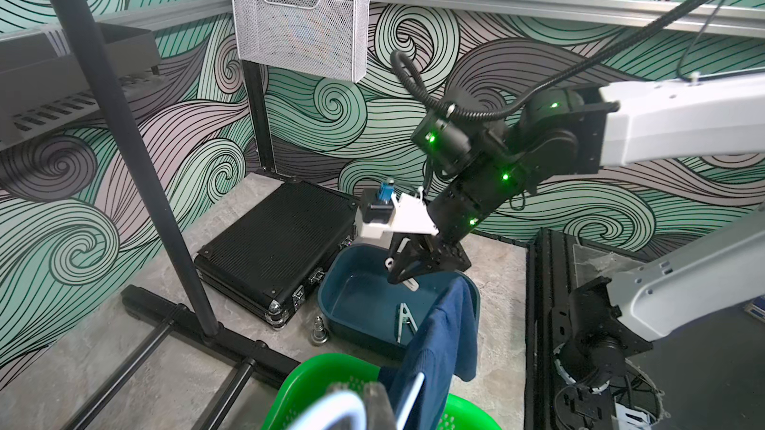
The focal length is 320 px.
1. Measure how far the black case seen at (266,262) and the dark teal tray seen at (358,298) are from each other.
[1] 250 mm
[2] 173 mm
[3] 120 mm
[2] 173 mm
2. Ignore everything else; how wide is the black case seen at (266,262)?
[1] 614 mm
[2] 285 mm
[2] 285 mm
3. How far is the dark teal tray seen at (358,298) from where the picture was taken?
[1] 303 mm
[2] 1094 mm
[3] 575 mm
[3] 575 mm
